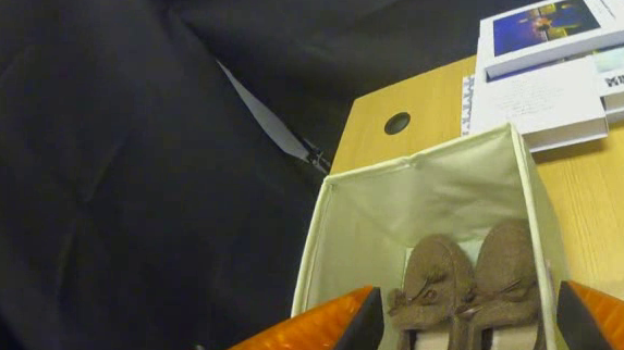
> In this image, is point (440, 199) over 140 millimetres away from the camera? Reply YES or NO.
YES
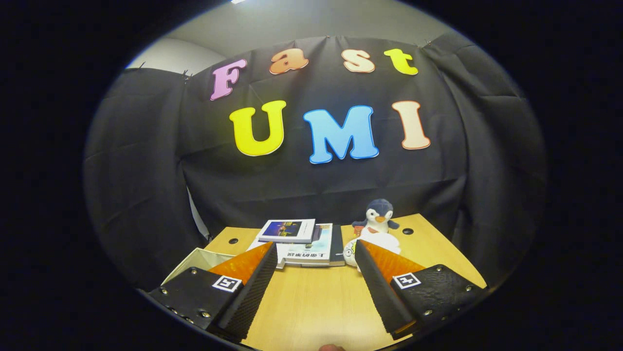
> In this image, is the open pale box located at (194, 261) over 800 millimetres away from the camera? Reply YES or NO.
NO
